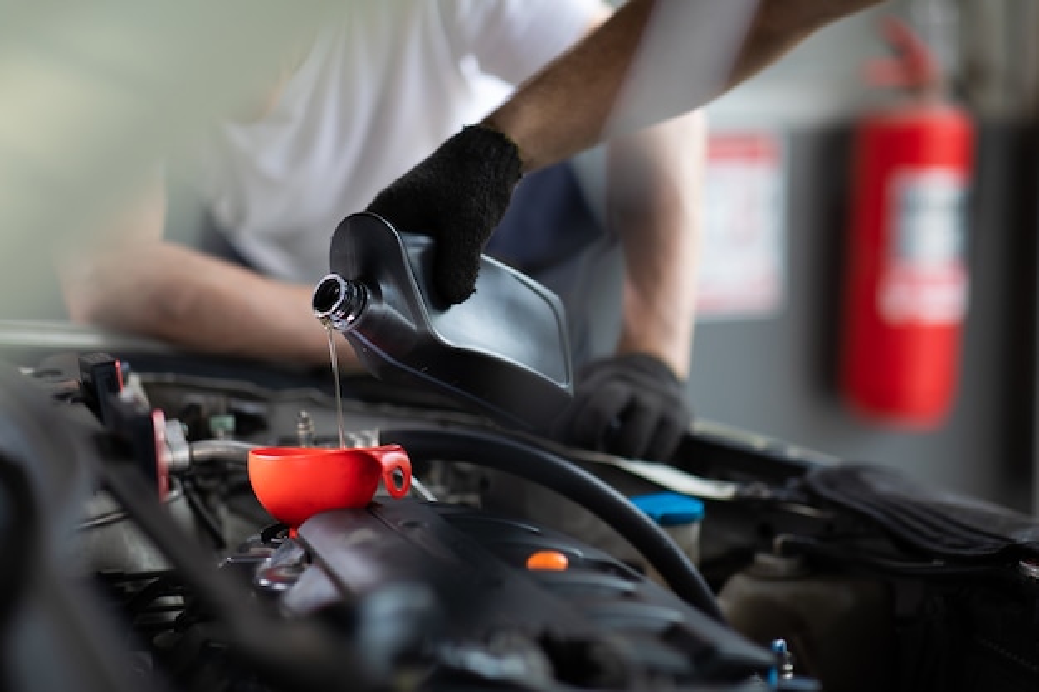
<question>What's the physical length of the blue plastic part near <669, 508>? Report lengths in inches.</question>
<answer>Roughly 2.3 inches.</answer>
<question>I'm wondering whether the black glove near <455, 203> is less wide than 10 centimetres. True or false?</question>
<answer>true</answer>
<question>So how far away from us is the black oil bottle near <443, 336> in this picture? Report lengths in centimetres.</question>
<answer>122.6 centimetres or so.</answer>
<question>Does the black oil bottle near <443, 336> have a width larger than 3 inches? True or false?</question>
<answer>true</answer>
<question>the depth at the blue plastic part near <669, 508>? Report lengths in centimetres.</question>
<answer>134.2 centimetres or so.</answer>
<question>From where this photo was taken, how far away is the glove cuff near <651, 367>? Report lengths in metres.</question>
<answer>Close to 1.690 metres.</answer>
